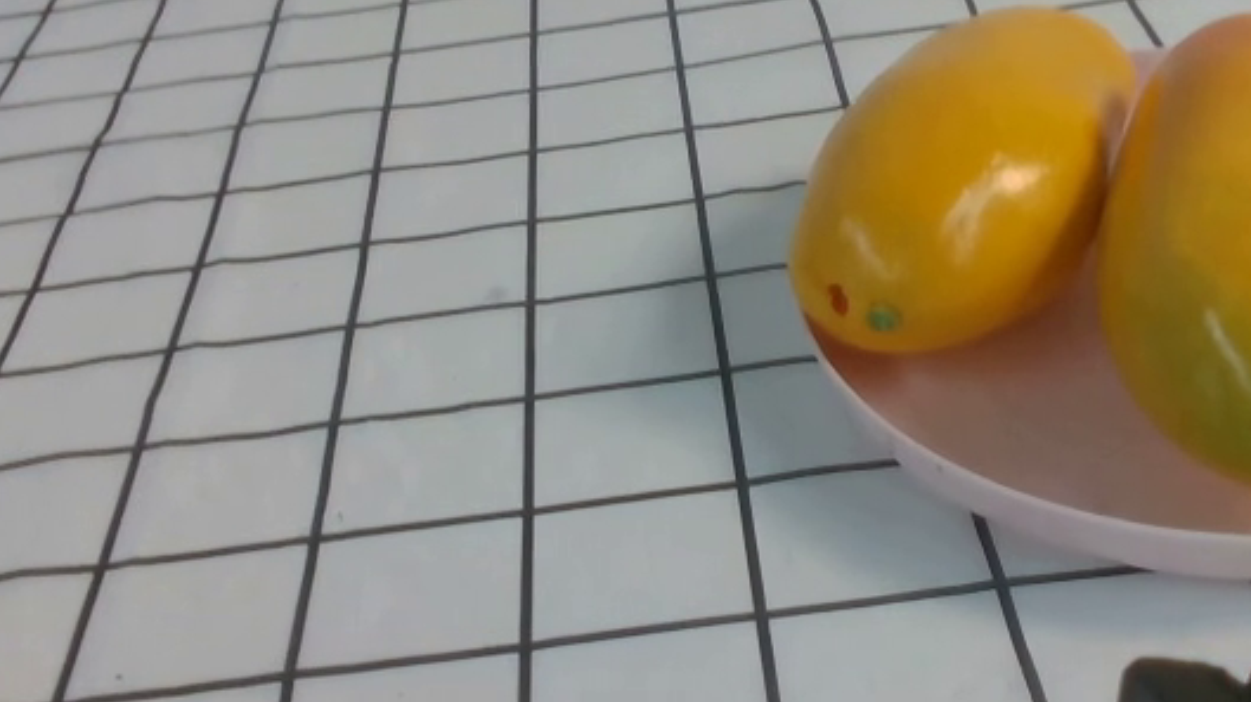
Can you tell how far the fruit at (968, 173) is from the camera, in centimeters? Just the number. 29.9
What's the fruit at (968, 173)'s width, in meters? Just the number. 0.060
